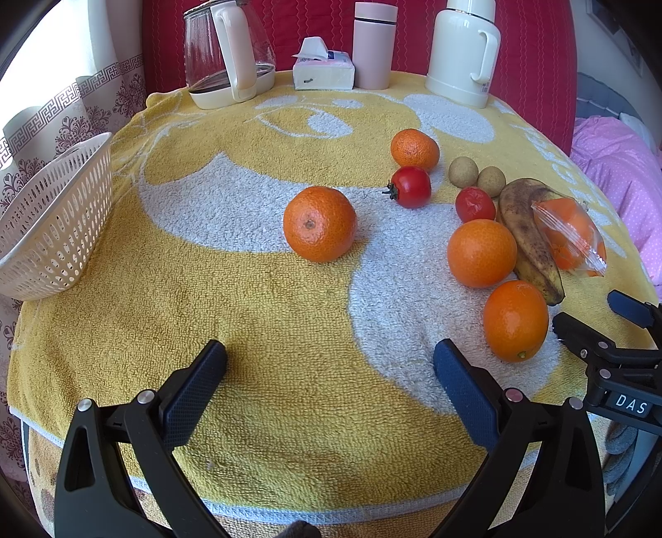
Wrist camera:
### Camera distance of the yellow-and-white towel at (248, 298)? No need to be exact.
about 13 cm

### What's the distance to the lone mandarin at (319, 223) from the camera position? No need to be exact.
about 12 cm

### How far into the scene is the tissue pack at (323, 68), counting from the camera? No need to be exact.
about 29 cm

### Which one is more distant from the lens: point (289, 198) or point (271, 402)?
point (289, 198)

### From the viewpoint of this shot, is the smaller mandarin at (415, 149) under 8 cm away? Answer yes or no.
no

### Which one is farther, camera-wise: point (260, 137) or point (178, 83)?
point (178, 83)

